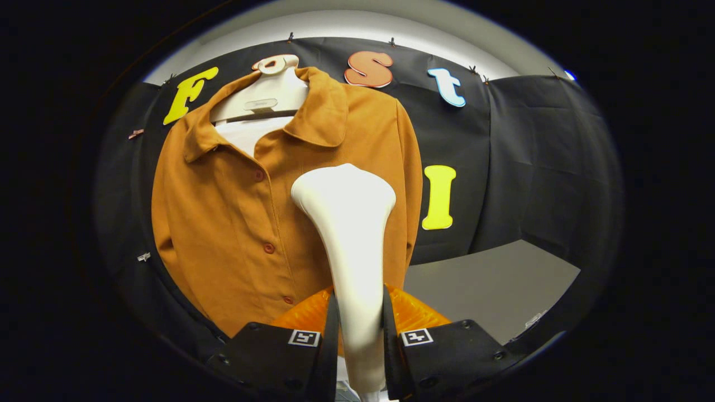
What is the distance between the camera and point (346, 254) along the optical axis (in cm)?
11.7

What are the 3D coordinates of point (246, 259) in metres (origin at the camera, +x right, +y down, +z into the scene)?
(-0.146, 0.075, 0.191)

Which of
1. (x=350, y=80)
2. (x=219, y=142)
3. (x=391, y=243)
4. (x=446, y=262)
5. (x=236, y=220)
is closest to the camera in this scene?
(x=219, y=142)

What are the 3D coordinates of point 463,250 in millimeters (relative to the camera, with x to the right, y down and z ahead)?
(588, 279, 914)

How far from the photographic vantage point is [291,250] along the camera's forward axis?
20.3cm

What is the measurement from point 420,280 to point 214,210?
378 millimetres

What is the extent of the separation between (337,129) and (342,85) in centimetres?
9.6

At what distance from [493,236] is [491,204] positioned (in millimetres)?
210

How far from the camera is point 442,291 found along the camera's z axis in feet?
0.954

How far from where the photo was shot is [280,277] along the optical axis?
205mm

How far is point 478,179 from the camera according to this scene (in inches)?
31.66

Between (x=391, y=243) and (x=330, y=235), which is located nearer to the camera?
(x=330, y=235)

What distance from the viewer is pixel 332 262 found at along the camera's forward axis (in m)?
0.119

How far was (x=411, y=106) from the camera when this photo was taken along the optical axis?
2.052 ft

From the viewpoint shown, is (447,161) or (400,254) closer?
(400,254)

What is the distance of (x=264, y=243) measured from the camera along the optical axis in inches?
7.56

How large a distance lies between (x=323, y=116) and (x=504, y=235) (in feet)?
3.530

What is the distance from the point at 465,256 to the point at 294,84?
541 millimetres

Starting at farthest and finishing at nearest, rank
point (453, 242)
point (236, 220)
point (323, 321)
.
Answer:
point (453, 242)
point (236, 220)
point (323, 321)

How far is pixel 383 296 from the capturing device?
11.6cm

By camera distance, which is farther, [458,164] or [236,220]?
[458,164]

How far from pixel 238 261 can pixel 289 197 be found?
121mm

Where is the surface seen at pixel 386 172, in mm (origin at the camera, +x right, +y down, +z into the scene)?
(31, -51, 219)
